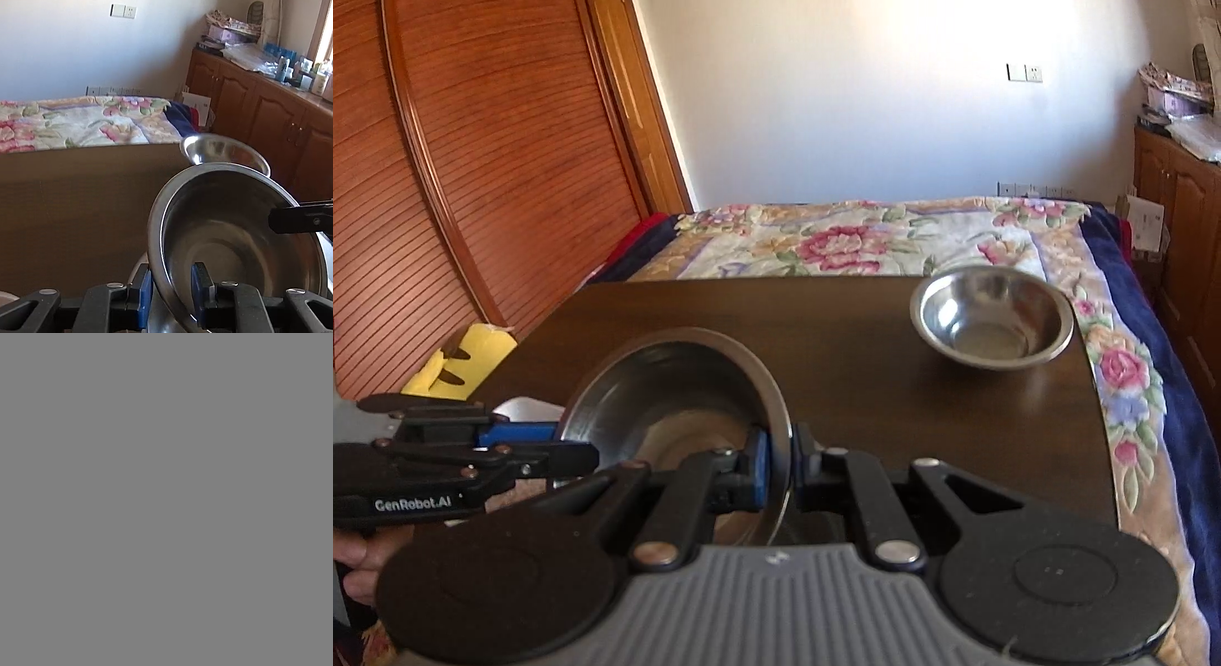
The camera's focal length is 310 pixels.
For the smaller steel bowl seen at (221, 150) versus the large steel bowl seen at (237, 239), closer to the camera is the large steel bowl.
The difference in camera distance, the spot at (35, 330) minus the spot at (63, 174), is -12.5in.
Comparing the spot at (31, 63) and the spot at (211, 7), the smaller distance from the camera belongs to the spot at (31, 63).
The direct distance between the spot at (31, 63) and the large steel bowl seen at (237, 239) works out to 79.1in.
